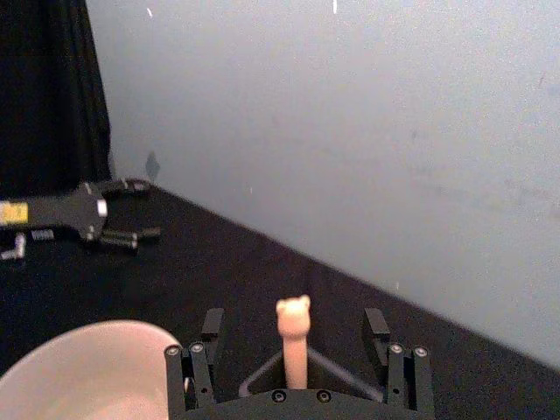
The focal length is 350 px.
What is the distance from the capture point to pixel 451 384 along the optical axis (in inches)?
13.43

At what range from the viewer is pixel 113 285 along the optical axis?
46.6 centimetres

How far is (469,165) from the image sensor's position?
377mm

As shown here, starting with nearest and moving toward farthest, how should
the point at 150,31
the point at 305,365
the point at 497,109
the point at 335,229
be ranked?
the point at 305,365 < the point at 497,109 < the point at 335,229 < the point at 150,31

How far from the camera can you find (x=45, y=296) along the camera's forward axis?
437mm

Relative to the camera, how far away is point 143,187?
421 mm

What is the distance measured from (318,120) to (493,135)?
221mm

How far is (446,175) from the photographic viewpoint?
39.6 cm

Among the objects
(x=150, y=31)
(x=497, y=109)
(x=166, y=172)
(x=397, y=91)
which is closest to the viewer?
(x=497, y=109)

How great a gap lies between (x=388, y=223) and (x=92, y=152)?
0.813m

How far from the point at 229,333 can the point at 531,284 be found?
1.099ft

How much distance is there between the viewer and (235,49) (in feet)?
1.828

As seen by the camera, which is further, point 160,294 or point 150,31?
point 150,31

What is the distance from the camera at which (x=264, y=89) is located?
1.775 ft

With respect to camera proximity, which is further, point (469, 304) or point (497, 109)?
point (469, 304)

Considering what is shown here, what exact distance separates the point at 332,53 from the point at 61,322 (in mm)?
469

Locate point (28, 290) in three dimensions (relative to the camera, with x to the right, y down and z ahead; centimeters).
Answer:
(-32.6, 10.4, 44.5)

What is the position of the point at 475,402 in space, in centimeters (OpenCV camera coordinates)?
(18.7, 18.3, 32.3)

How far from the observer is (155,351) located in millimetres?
290

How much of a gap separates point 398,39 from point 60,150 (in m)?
0.879

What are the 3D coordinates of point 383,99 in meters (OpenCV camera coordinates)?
(0.130, -0.136, 0.421)

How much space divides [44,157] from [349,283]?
83.9cm

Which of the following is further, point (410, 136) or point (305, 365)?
point (410, 136)
